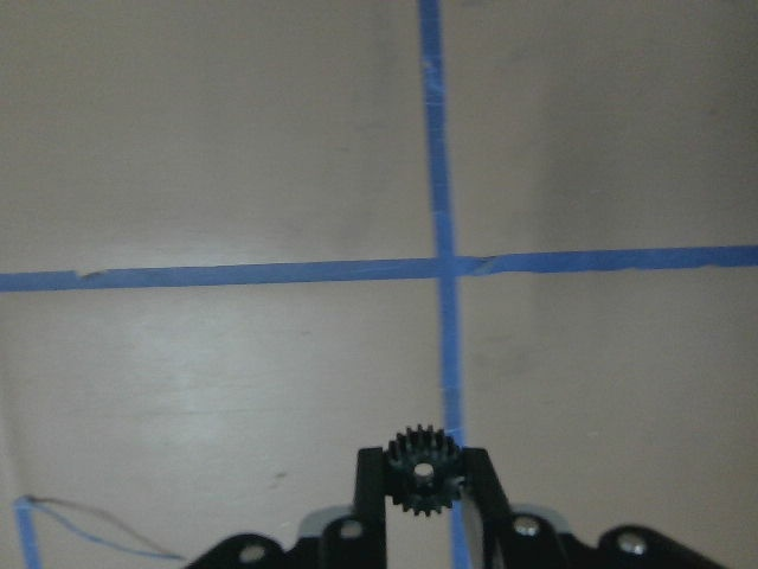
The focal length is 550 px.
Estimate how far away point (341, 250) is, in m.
0.264
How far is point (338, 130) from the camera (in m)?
0.255
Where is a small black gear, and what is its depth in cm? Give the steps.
Location: (422, 459)
Edge pixels: (420, 426), (427, 514)
Apparent size = sqrt((427 - 420)^2 + (514 - 426)^2) = 88 px
True size ≈ 2.3 cm
Distance = focal length * true size / apparent size = 550 * 2.3 / 88 = 14.4 cm
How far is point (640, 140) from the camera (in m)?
0.245
